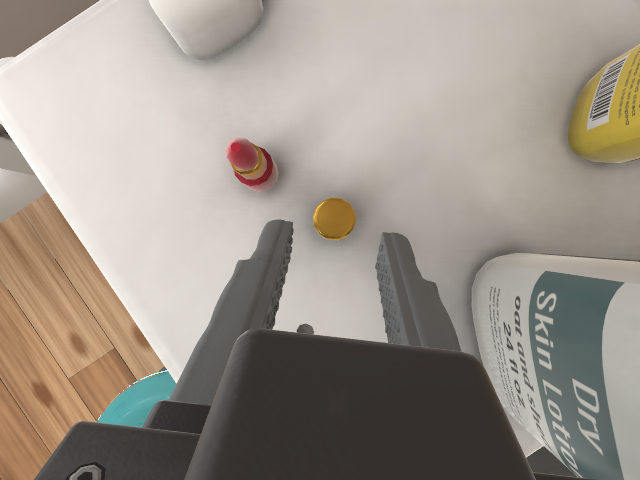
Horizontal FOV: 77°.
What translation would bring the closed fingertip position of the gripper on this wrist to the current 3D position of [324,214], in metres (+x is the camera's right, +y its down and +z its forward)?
(-0.004, -0.013, 0.012)

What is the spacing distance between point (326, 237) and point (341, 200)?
0.059ft

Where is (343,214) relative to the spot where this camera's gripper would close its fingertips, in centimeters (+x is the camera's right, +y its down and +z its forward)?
(0.4, -1.3, 1.2)

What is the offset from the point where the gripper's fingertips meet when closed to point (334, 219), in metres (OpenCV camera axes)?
(0.000, -0.011, 0.012)

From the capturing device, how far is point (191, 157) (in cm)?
22.3

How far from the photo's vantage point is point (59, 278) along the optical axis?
106.2 cm

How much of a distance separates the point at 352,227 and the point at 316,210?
1.8cm

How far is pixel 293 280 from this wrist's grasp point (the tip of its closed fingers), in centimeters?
6.3

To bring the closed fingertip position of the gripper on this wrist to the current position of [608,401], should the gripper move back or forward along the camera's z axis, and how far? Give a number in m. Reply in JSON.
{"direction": "back", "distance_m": 0.052}

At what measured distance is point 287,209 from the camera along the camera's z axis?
22.3 centimetres

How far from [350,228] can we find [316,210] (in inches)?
0.69

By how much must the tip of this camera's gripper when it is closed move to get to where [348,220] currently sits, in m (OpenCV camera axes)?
(0.006, -0.011, 0.012)

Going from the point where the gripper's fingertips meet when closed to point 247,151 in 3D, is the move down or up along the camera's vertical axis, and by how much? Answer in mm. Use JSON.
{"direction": "up", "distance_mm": 37}

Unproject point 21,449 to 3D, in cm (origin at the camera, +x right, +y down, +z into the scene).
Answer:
(-79.7, 55.9, 106.5)

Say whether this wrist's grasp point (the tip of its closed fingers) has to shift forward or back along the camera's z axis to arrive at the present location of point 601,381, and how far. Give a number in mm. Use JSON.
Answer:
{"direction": "back", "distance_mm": 50}

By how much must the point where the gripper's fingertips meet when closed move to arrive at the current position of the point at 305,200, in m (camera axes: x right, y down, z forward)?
(-0.015, -0.024, 0.055)

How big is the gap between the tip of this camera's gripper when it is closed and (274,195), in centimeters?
6.9

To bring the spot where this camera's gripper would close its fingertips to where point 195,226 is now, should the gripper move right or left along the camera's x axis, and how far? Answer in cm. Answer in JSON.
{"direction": "left", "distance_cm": 7.6}

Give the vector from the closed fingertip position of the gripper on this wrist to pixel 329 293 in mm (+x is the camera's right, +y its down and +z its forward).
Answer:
(-1, 28, 55)

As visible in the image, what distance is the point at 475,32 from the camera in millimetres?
223
